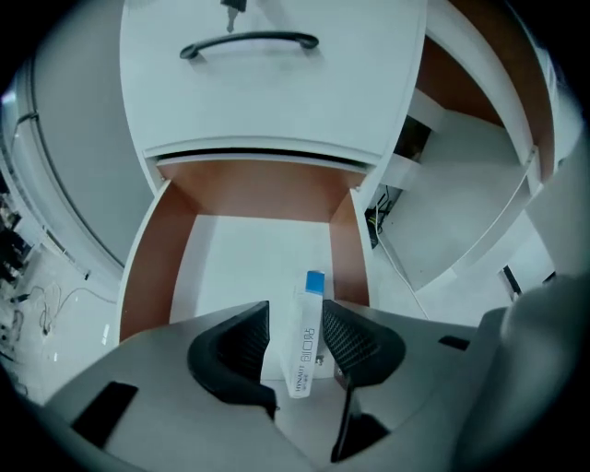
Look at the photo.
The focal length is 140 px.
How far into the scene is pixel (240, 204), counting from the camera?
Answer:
23.6 centimetres
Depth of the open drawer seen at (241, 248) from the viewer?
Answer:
24.3 centimetres
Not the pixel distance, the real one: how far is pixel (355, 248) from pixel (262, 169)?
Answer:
15.7 centimetres
